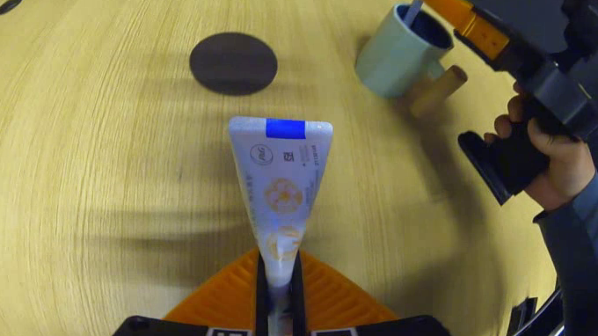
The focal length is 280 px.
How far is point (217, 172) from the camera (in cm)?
21.9
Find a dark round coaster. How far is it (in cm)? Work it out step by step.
Position in the image: (232, 62)
Opposite edges: (190, 63), (276, 63)
Size in pixels = 276 - 190 = 86 px
Actual size ~ 8.7 cm
Distance from the camera = focal length * actual size / size in pixels = 280 * 8.7 / 86 = 28.3 cm
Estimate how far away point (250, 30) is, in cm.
30.0
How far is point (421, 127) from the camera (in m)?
0.292
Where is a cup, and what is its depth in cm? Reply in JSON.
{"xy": [408, 62], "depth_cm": 24.9}
